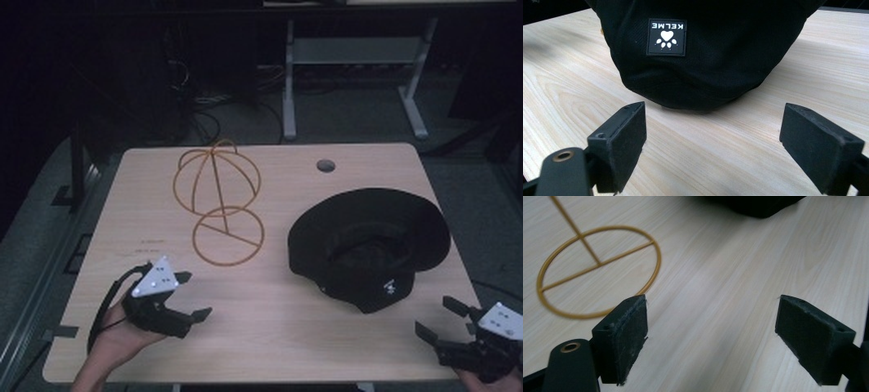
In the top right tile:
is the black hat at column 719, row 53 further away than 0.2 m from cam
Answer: No.
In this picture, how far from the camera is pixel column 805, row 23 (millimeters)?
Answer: Approximately 355 mm.
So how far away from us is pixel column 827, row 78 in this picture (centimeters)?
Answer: Approximately 22.0 cm.
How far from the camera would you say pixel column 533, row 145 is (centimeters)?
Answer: Approximately 17.6 cm.
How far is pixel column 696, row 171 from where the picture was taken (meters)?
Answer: Approximately 0.143 m.
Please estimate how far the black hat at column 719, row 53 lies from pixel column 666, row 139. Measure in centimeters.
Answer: Approximately 9.2 cm.
